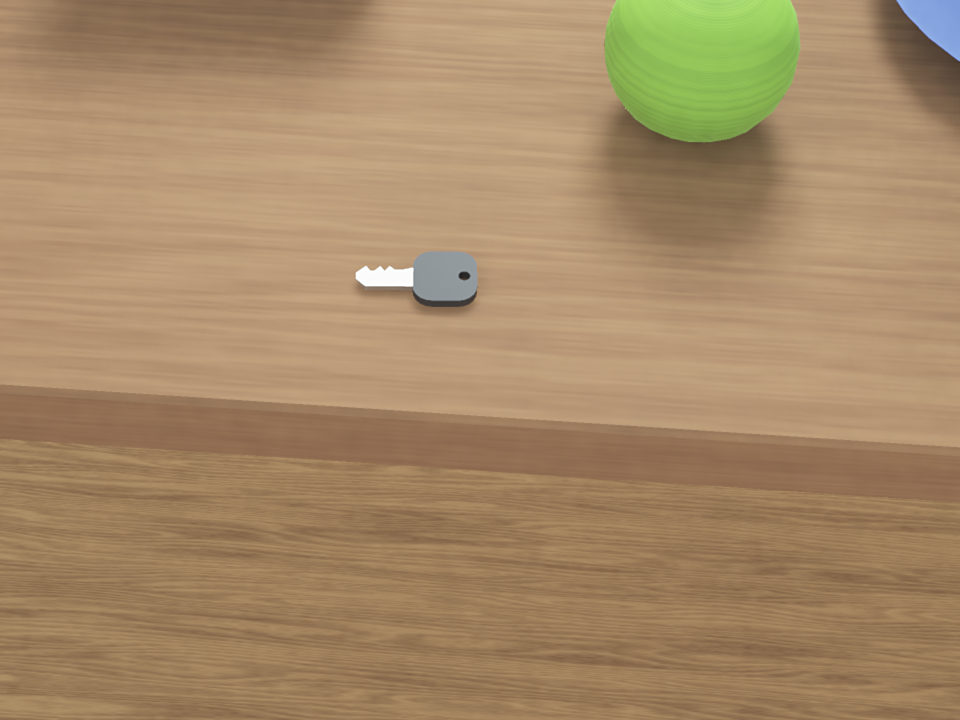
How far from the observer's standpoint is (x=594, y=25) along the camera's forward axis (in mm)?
586

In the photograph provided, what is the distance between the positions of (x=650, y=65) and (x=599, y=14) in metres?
0.09

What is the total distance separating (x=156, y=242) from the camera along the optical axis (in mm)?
513

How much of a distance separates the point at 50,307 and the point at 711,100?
230mm

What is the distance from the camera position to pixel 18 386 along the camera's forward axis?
47.5 centimetres

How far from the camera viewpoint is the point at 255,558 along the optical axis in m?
1.35

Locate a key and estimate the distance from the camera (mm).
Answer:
(429, 279), 501 mm

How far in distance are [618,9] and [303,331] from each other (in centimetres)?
15.6

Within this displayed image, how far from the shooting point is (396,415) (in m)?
0.47

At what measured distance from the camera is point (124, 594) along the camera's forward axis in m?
1.33

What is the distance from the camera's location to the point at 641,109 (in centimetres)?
52.4

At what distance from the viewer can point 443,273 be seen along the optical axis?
0.50 meters

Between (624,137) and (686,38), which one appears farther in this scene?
(624,137)

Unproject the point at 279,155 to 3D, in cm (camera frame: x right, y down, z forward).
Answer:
(-7.2, -7.3, 54.0)

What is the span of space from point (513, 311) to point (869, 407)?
0.12 m

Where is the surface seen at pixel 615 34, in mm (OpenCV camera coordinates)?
(47, -112, 520)

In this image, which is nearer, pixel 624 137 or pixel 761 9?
pixel 761 9
